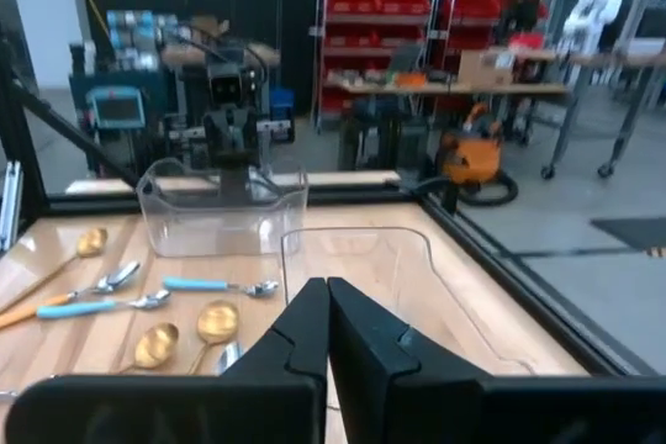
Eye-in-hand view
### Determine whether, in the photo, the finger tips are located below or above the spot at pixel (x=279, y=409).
Above

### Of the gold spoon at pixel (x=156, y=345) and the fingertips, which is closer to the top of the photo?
The fingertips

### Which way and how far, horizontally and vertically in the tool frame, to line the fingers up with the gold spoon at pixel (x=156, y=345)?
Left: 14.8cm; down: 21.0cm

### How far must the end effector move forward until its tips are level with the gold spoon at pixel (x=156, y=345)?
24.3cm

